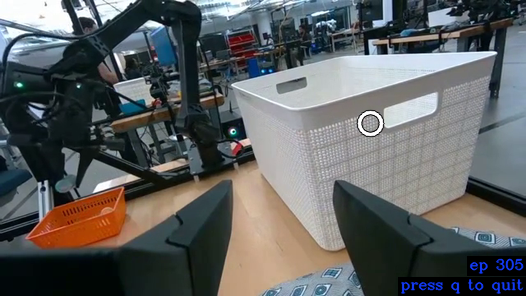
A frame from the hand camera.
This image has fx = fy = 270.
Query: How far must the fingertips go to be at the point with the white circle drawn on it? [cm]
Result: 23.0 cm
